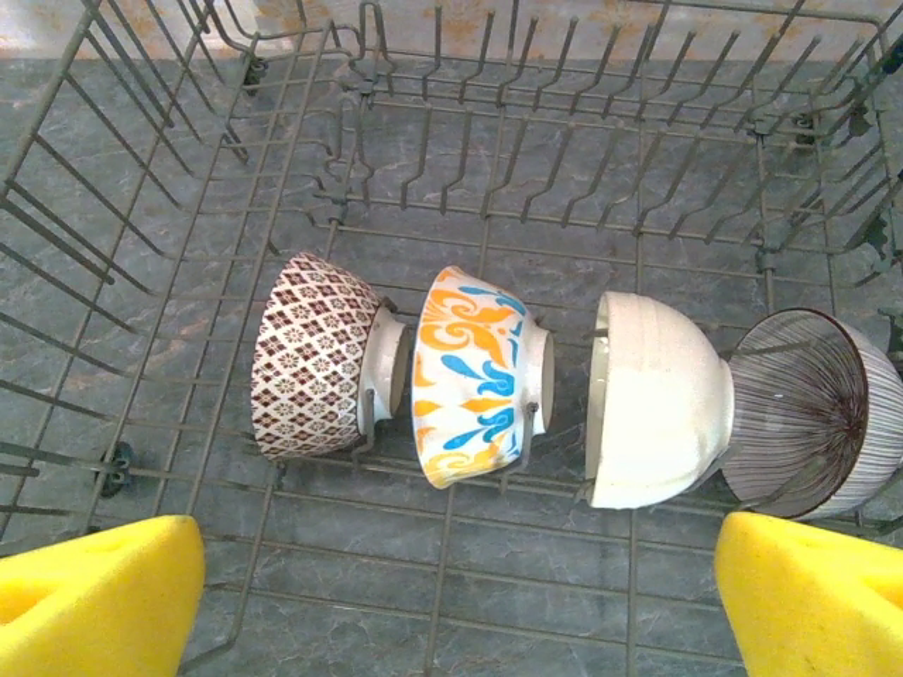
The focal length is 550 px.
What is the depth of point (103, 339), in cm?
40.0
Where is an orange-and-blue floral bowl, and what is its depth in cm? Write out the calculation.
Position in the image: (484, 358)
Endpoints: (483, 281), (483, 473)
Size in the image = 473 - 281 = 192 px
Actual size ≈ 9.9 cm
Distance = focal length * actual size / size in the image = 550 * 9.9 / 192 = 28.4 cm
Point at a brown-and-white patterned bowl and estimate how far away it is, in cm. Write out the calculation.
Position in the image: (330, 344)
Endpoints: (313, 454), (346, 271)
Size in the image = sqrt((346 - 313)^2 + (454 - 271)^2) = 186 px
Actual size ≈ 9.9 cm
Distance = focal length * actual size / size in the image = 550 * 9.9 / 186 = 29.3 cm
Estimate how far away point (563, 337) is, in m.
0.401
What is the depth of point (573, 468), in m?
0.367
